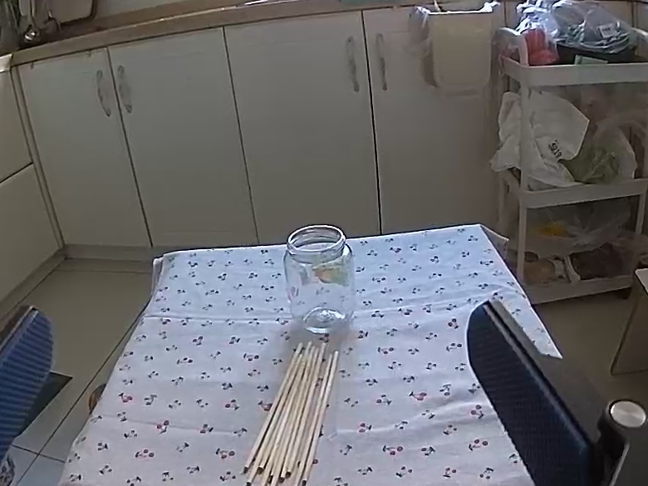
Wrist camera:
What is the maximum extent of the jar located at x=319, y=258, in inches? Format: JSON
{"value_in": 5.4}
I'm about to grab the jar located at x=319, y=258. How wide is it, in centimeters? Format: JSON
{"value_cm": 8.1}
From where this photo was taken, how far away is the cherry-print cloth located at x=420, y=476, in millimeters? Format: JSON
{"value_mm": 373}
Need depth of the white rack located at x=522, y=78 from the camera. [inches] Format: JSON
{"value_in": 38.8}
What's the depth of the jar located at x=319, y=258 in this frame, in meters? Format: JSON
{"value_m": 0.577}
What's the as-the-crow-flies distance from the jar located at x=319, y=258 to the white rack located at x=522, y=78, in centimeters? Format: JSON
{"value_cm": 70.5}
